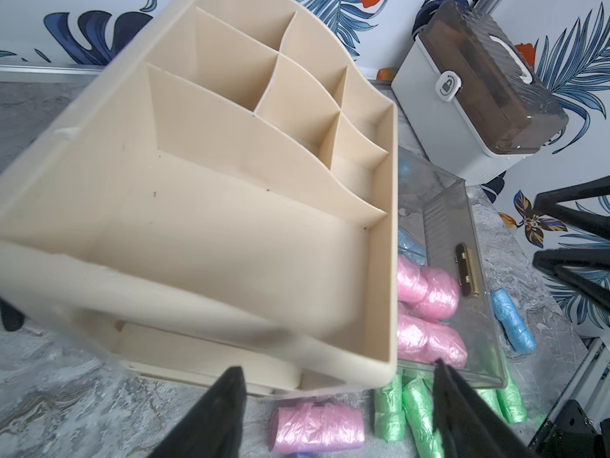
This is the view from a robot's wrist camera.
### does the gripper's pointing line pass within 4 centimeters of the organizer at (187, 225)
Return a boolean.
false

### With 5.8 centimeters more along my pointing direction, would I still be short of the pink roll at (309, 428)? Return a boolean.
true

### Right or left: which way to slide the gripper toward the pink roll at (309, 428)?
left

### Advance the TCP 4 centimeters along its approach direction: would it remain short of the organizer at (187, 225)? Return a boolean.
true

